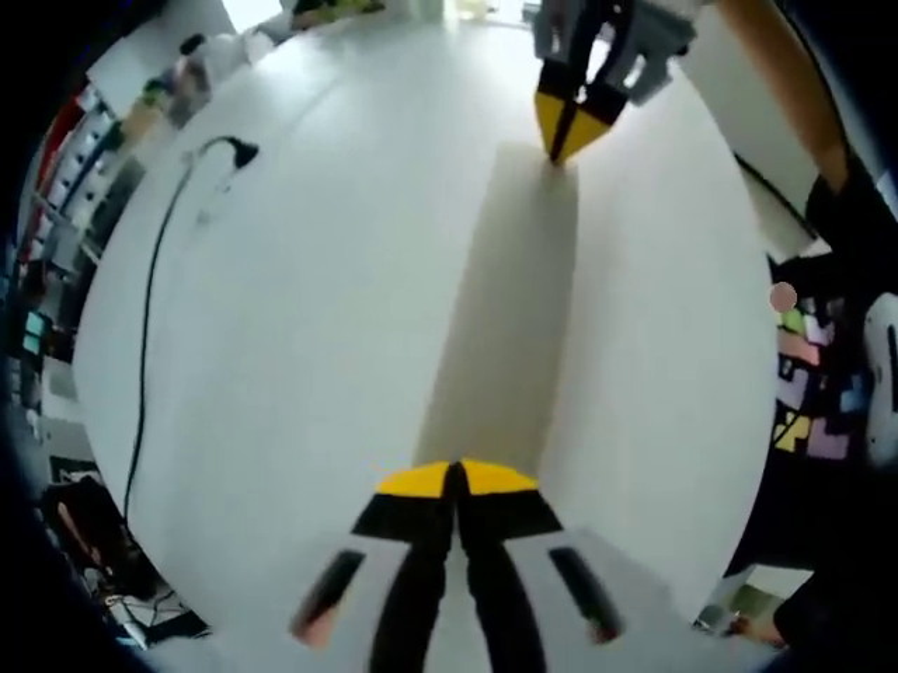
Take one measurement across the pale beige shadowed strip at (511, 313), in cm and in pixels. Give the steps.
Physical size ~ 6.5 cm
Edge pixels: (456, 298), (566, 328)
Apparent size = sqrt((566 - 456)**2 + (328 - 298)**2) = 114 px
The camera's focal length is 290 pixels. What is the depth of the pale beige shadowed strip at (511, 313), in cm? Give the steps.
Distance from the camera = focal length * physical size / apparent size = 290 * 6.5 / 114 = 16.5 cm
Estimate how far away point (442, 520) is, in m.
0.07
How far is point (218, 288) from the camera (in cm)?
18.8
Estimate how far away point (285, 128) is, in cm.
25.1
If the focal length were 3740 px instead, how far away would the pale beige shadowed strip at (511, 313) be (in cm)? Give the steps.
Distance from the camera = focal length * physical size / apparent size = 3740 * 6.5 / 114 = 213.2 cm
